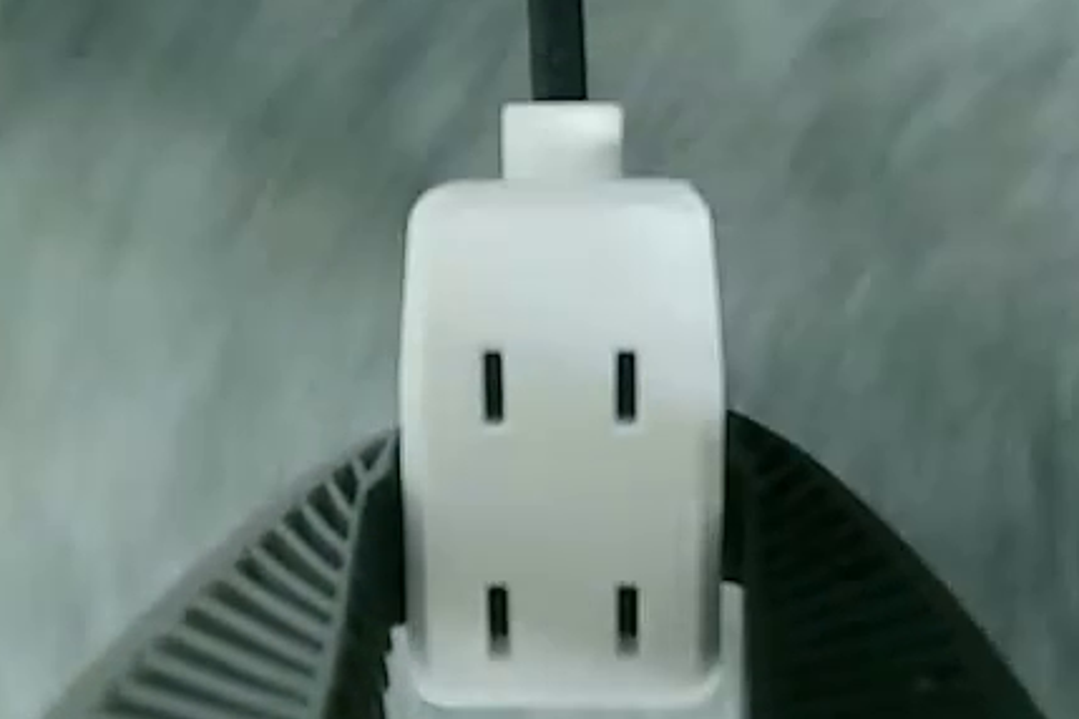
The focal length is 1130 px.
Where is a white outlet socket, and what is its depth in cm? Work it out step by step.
Location: (562, 413)
Endpoints: (563, 104), (563, 707)
Size in pixels = 707 - 104 = 603 px
Physical size ≈ 5.9 cm
Distance = focal length × physical size / size in pixels = 1130 × 5.9 / 603 = 11.1 cm
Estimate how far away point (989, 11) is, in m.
0.15
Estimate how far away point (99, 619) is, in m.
0.19
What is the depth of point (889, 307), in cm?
16.9
